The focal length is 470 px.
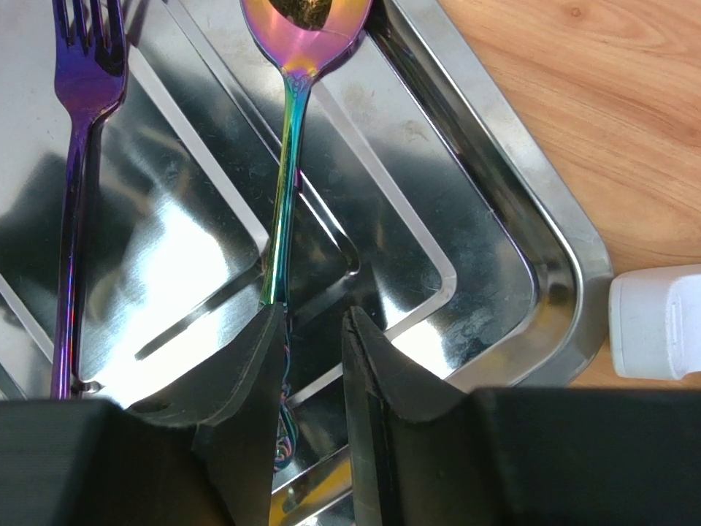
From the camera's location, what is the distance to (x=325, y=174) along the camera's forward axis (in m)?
0.16

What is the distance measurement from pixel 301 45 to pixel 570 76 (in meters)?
0.09

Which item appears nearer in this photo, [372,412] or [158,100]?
[372,412]

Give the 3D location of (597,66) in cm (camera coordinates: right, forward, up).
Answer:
(8.0, 15.8, 6.4)

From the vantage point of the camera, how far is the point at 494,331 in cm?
16.2

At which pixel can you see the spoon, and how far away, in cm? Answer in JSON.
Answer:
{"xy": [288, 187], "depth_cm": 15.5}

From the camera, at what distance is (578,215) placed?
0.15 m

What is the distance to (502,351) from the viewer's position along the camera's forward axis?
0.16 meters

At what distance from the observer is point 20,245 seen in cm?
15.6

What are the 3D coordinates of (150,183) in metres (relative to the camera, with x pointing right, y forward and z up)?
(-0.069, 0.156, 0.027)

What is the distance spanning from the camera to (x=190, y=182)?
15.6 centimetres

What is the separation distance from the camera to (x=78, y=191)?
0.15m

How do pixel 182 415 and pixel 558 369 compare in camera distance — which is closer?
pixel 182 415

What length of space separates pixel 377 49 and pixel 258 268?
8.2cm

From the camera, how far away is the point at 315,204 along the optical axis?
158 millimetres

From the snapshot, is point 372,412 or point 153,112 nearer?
point 372,412

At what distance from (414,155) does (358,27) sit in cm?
4.3

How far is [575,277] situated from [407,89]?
80mm
